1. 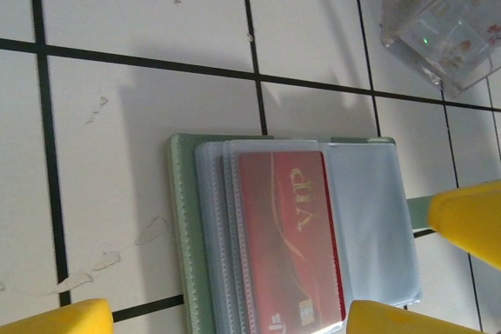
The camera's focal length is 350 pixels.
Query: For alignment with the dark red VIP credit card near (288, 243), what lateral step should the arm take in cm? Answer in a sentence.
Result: My estimate is 2.8 cm right.
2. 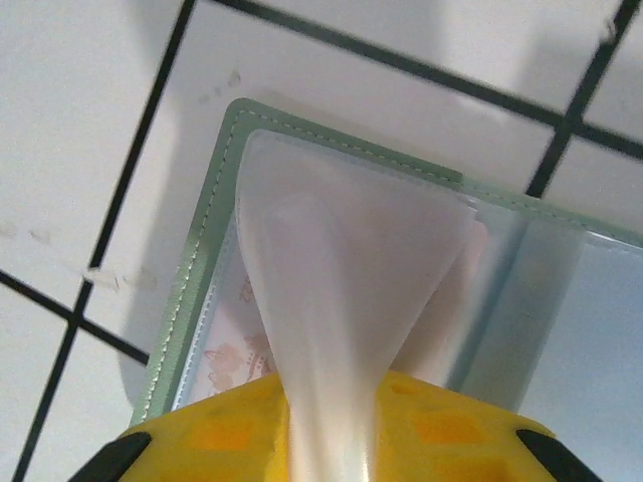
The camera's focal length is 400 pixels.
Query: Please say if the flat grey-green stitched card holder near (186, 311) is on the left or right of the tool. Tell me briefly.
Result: Left, that's it.
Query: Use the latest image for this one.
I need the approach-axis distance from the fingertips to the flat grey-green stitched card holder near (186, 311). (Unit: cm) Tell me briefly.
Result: The flat grey-green stitched card holder near (186, 311): 2.0 cm.
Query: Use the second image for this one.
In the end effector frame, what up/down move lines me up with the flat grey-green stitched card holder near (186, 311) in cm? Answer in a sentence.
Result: Moving 0.8 cm up aligns it.
